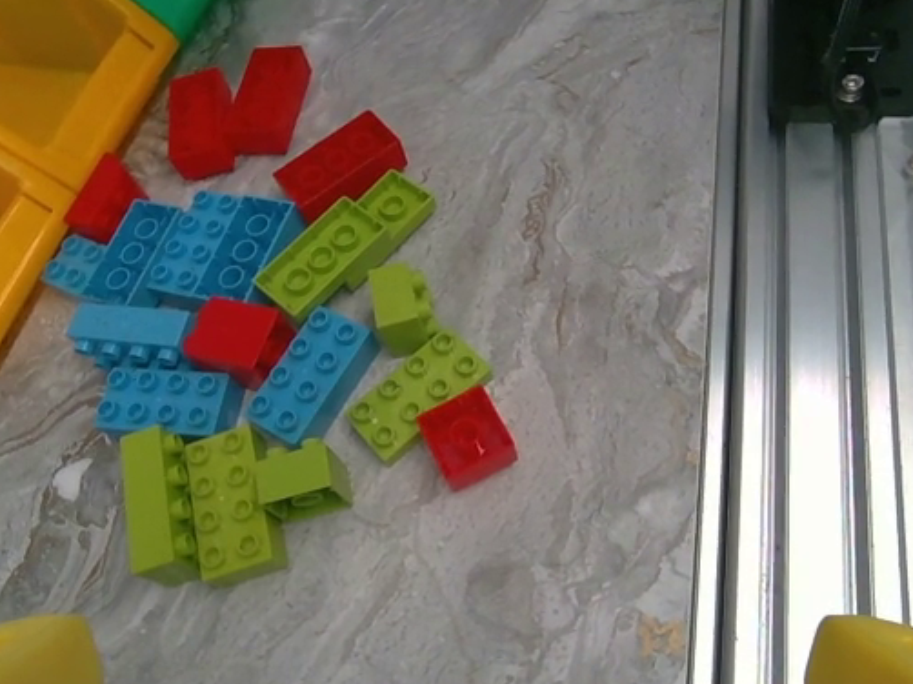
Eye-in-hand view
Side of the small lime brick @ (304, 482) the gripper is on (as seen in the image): right
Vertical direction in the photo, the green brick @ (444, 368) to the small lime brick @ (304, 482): down.
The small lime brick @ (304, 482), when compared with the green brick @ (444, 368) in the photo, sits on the left.
